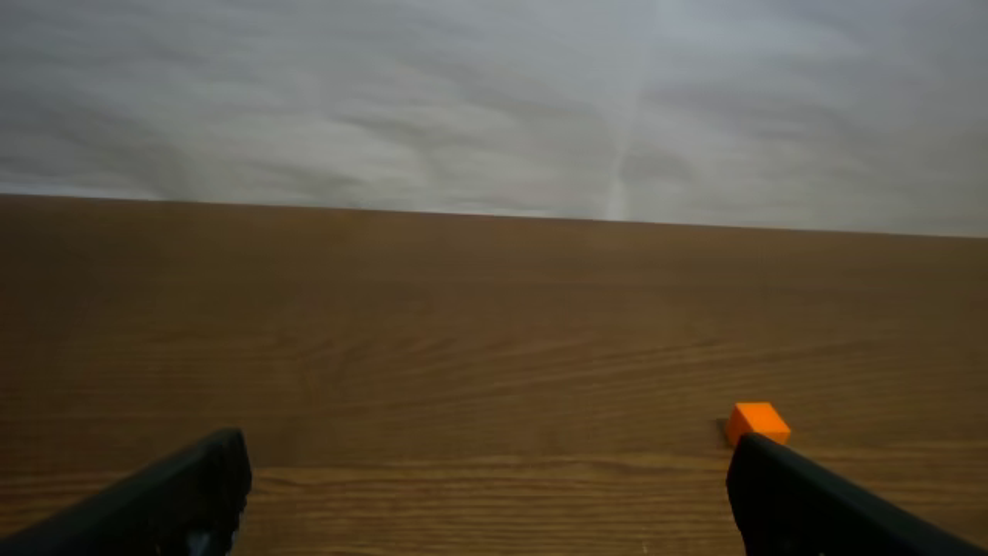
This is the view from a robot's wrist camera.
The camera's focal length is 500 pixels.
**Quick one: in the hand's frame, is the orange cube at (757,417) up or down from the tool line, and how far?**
down 15.6 cm

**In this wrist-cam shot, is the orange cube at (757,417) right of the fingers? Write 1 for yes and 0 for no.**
1

